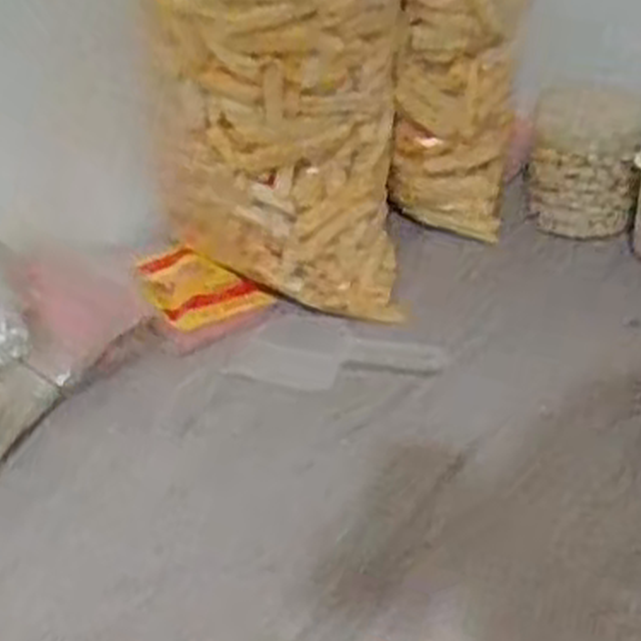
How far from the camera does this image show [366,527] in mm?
643

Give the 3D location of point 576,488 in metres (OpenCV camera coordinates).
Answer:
(0.170, 0.112, 0.673)

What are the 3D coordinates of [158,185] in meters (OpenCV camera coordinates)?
(-0.115, -0.095, 0.731)

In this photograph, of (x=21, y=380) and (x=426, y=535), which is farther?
(x=21, y=380)

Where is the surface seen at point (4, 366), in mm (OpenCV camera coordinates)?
(-219, 32, 703)

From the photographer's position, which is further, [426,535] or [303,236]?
[303,236]

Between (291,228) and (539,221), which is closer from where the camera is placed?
(291,228)

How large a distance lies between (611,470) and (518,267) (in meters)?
0.241

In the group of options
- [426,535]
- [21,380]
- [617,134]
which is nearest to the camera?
[426,535]

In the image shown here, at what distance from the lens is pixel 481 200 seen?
86.4cm

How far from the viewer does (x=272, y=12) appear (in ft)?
2.184

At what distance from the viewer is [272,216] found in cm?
74.6

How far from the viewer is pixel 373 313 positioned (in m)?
0.800

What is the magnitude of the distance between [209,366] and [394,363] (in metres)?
0.133

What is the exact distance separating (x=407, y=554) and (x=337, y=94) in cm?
31.6

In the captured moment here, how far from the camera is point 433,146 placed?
2.741ft

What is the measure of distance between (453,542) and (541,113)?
0.357 meters

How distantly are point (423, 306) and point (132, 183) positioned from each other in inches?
9.53

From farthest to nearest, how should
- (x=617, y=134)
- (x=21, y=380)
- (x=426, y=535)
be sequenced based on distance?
(x=617, y=134) → (x=21, y=380) → (x=426, y=535)

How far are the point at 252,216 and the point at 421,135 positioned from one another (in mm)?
171

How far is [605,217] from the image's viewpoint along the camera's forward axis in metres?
0.853

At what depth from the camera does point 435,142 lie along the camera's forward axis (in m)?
0.834

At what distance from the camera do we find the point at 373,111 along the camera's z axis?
29.65 inches
